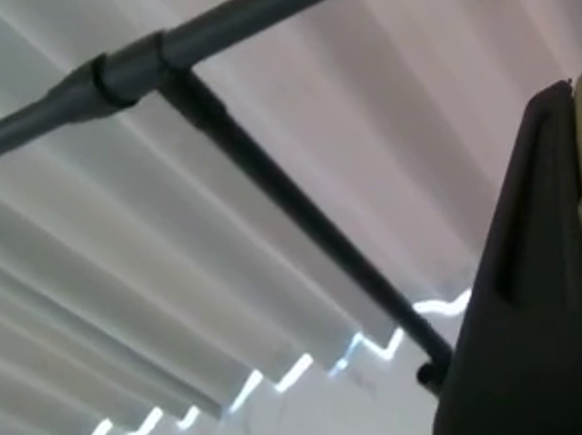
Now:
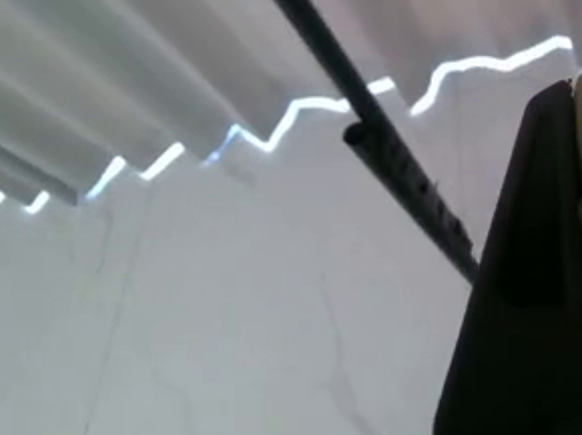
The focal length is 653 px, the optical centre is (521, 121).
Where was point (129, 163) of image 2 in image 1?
[265, 376]
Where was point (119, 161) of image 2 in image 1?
[256, 374]
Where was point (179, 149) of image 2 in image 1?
[308, 360]
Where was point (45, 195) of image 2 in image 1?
[195, 410]
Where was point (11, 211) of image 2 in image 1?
[167, 427]
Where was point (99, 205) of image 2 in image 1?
[239, 419]
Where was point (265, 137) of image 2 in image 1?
[384, 344]
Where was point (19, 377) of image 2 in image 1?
out of view
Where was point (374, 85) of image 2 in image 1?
hidden
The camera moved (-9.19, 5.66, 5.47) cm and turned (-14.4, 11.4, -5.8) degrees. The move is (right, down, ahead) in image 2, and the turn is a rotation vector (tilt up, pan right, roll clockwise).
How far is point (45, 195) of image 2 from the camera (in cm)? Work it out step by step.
In image 1: (195, 410)
Lens distortion: too large to triangulate
Depth ≈ 165.3 cm
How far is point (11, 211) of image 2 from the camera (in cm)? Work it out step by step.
In image 1: (167, 427)
Lens distortion: too large to triangulate
Depth ≈ 166.7 cm
